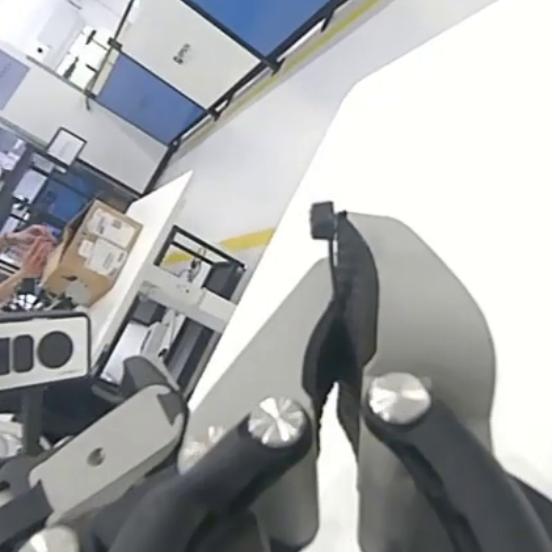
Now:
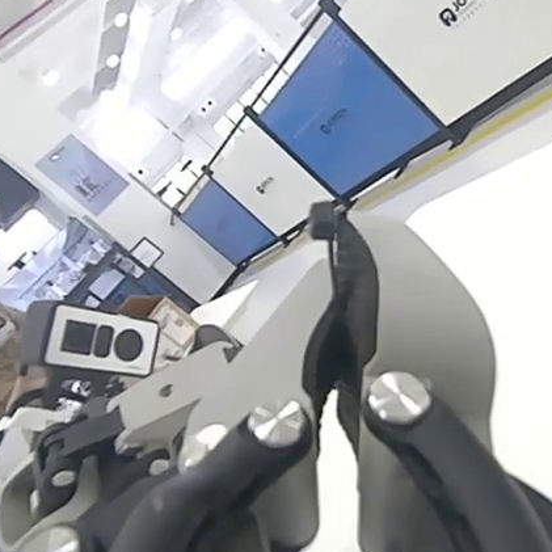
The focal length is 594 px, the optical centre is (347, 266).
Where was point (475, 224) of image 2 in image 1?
[425, 102]
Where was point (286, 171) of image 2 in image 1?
[202, 35]
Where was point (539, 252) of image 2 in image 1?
[491, 147]
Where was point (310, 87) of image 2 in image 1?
out of view
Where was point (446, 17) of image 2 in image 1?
out of view
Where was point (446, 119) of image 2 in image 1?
out of view
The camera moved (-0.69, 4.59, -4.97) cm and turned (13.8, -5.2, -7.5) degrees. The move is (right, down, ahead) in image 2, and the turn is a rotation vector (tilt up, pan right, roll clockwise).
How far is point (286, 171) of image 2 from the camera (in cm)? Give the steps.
In image 1: (202, 35)
Lens distortion: small
Corrected for the turn = (202, 35) rotated by (-13.8, 5.2, 7.5) degrees = (285, 178)
Disparity in y = 178 − 171 = 7 px, too small to triangulate
Estimated depth ≈ 430.4 cm
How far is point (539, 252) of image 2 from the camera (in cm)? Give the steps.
In image 1: (491, 147)
Lens distortion: small
Corrected for the turn = (491, 147) rotated by (-13.8, 5.2, 7.5) degrees = (552, 314)
Disparity in y = 314 − 252 = 62 px
Pixels from centre = 314 − 266 = 48 px
Depth = (focal length × move down − pixels from centre × move ahead) / disparity = (594 × 4.59 − 48 × (-4.97)) / 62 = (2726.46 − (-238.56)) / 62 = 2965.02 / 62 = 47.8 cm
